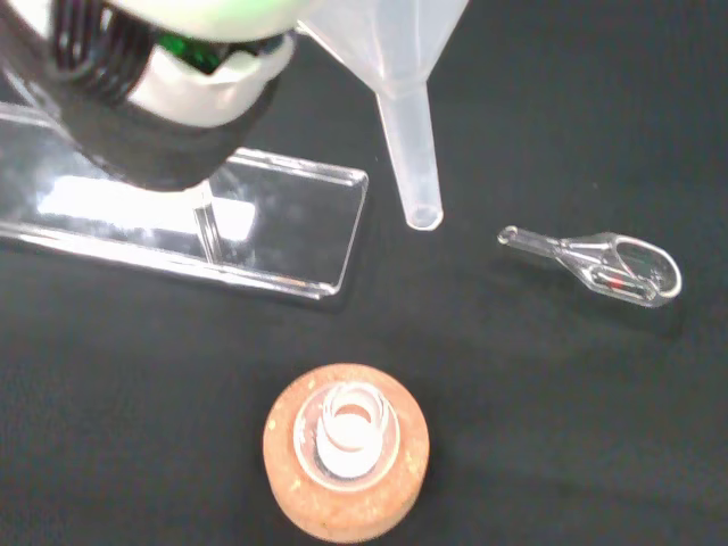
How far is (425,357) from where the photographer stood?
0.390m

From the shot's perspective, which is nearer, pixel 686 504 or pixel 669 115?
pixel 686 504

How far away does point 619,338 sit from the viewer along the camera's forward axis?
405mm

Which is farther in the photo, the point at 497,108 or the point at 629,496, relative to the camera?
the point at 497,108

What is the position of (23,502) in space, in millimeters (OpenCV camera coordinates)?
(-164, 109, 335)

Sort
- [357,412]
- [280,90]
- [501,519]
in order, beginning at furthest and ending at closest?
[280,90] > [501,519] > [357,412]

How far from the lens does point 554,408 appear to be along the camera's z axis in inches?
14.87

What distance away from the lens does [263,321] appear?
39.6cm

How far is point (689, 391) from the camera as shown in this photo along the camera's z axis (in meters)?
0.389

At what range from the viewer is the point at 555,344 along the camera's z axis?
0.400 m

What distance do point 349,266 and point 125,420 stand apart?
151 mm

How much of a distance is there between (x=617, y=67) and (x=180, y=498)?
43.9 centimetres

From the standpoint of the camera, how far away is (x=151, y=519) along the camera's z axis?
33.4 cm

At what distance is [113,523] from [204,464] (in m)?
0.048

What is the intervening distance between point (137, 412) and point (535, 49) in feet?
1.303

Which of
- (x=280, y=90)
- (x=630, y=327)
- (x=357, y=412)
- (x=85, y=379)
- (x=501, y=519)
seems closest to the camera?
(x=357, y=412)

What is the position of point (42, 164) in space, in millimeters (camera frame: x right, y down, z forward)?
(-208, -70, 449)

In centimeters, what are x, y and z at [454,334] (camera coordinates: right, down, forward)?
(5.0, 3.5, 39.9)

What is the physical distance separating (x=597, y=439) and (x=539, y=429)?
0.030 metres

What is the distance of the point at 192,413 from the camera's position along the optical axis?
364mm

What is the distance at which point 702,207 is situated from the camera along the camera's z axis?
1.525 ft

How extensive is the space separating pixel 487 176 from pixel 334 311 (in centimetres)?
14.8

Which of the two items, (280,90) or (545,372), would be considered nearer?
(545,372)
